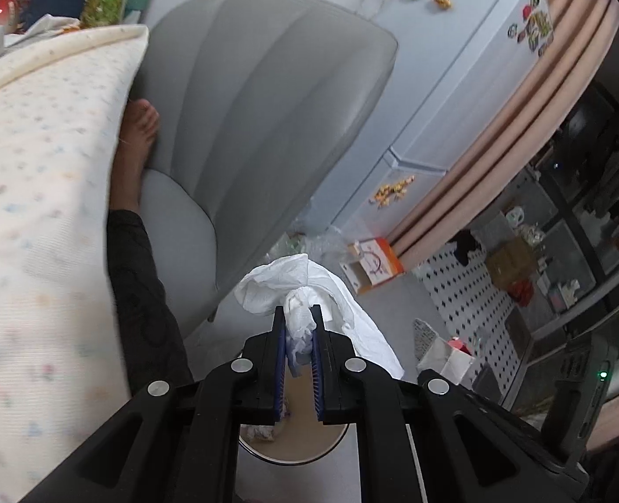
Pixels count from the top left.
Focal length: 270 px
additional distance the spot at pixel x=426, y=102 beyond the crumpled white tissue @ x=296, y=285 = 0.520 m.
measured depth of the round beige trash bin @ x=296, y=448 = 0.421 m.
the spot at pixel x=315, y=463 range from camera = 0.682 m.
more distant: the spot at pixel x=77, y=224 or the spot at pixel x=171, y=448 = The spot at pixel x=77, y=224.
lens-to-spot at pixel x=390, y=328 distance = 1.152 m.
